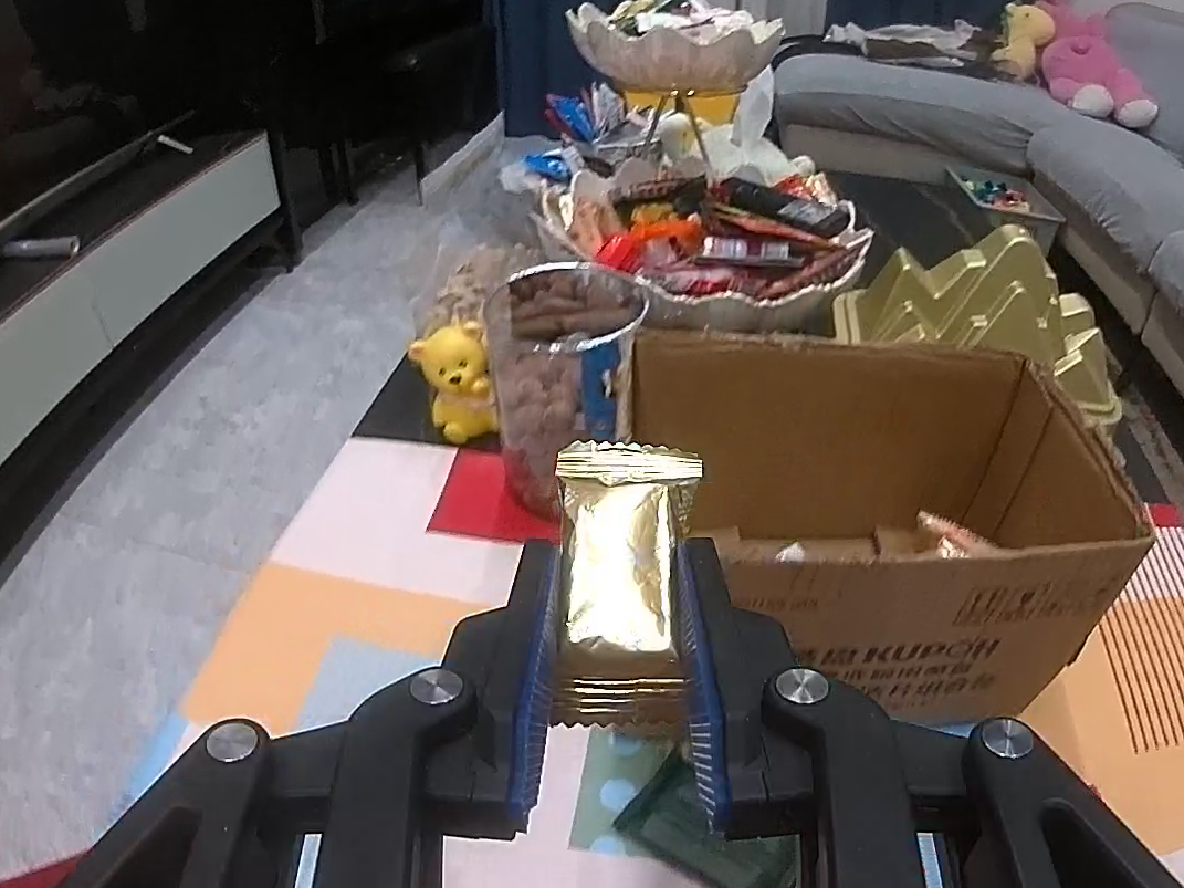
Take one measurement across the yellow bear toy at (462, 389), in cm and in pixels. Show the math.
Real size ≈ 8.6 cm
Edge pixels: (440, 328), (480, 436)
Size in pixels = sqrt((480 - 440)^2 + (436 - 328)^2) = 115 px
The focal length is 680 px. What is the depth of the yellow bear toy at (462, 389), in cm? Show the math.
Distance = focal length * real size / size in pixels = 680 * 8.6 / 115 = 50.9 cm
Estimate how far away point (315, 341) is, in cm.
138.4
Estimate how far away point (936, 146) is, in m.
1.673
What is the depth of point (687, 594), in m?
0.101
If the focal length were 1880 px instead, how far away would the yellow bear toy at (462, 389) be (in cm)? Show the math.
Distance = focal length * real size / size in pixels = 1880 * 8.6 / 115 = 140.6 cm
